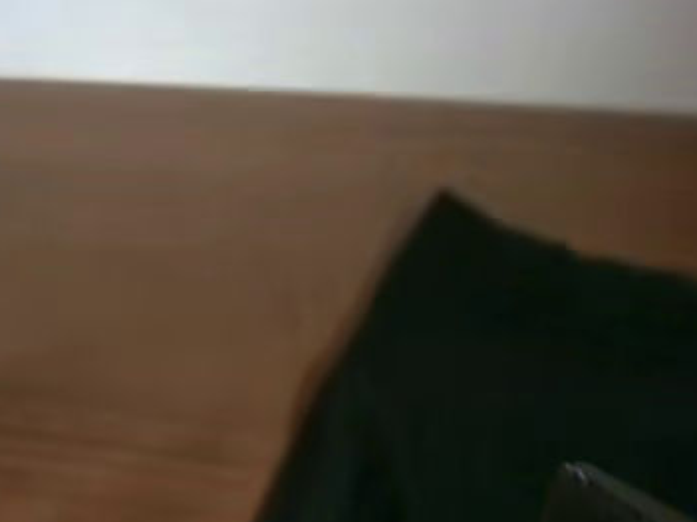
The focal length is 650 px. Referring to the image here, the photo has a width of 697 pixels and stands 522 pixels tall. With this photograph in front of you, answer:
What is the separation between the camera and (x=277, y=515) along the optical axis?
0.866ft

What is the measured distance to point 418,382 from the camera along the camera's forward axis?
33.3cm

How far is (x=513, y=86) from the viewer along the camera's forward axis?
62.7 cm

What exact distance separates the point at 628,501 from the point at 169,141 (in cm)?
47.4

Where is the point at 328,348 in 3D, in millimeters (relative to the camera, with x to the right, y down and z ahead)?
(-11, 46, 344)

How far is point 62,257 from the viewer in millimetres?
376

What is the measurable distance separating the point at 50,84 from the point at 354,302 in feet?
1.275

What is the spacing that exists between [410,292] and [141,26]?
0.365 metres

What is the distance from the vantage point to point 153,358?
32.1 cm

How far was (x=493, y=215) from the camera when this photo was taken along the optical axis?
468 millimetres

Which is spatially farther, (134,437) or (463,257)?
(463,257)

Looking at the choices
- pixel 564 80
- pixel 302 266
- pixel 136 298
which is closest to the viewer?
pixel 136 298

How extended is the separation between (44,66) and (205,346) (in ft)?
1.287

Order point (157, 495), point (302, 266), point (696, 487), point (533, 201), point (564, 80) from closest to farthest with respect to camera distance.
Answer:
point (157, 495) → point (696, 487) → point (302, 266) → point (533, 201) → point (564, 80)

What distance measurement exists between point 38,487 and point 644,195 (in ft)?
1.493

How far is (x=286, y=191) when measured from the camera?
18.25 inches

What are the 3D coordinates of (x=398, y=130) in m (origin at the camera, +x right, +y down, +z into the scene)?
(0.040, -0.111, 0.561)

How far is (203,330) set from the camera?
34.2 cm

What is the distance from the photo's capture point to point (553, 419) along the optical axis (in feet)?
1.074

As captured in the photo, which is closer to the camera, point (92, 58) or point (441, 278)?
point (441, 278)

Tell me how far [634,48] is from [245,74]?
1.138ft

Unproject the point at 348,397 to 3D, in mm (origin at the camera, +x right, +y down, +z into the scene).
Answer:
(-1, 67, 318)

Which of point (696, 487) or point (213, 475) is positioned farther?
point (696, 487)
